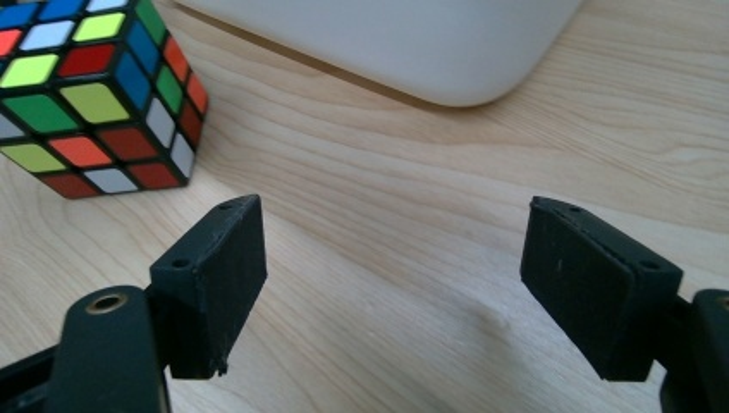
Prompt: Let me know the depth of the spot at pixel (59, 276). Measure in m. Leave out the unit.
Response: 0.14

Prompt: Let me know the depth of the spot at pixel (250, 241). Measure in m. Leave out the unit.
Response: 0.09

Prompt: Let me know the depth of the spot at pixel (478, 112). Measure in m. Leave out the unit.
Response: 0.17

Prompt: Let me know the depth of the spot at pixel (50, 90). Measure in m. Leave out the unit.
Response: 0.12

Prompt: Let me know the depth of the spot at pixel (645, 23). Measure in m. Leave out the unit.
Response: 0.19

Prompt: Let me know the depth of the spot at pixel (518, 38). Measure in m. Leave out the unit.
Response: 0.13

